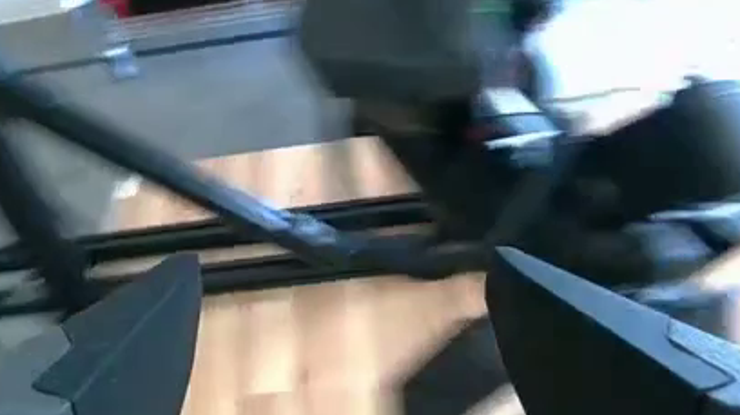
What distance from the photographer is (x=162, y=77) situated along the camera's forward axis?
2153 millimetres

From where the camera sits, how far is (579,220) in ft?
0.682

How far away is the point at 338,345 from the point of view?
44.2cm

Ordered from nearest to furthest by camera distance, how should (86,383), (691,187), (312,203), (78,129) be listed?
(86,383) < (691,187) < (78,129) < (312,203)

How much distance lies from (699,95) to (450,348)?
0.108m

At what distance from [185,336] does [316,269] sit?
399 millimetres

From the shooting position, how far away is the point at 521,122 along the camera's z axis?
22.9cm

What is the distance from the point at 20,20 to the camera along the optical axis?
2562mm

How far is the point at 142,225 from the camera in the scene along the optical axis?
53.5 cm

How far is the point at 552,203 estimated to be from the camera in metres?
0.213

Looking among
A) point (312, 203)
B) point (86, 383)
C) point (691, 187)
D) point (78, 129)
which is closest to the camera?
point (86, 383)

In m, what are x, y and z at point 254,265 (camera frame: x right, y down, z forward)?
(-0.098, 0.049, 0.490)

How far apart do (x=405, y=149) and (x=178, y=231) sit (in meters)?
0.328

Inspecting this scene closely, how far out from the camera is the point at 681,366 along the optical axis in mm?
69

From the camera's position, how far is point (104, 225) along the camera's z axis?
20.92 inches

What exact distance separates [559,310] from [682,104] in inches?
5.23

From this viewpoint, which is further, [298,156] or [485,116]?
[298,156]

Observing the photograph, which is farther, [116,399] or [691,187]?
[691,187]

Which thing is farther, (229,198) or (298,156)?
(298,156)

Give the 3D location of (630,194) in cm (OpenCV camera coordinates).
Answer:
(8.4, -0.5, 20.4)

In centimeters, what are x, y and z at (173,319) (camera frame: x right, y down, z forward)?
(-2.9, 1.6, 8.4)

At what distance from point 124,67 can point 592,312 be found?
2453mm
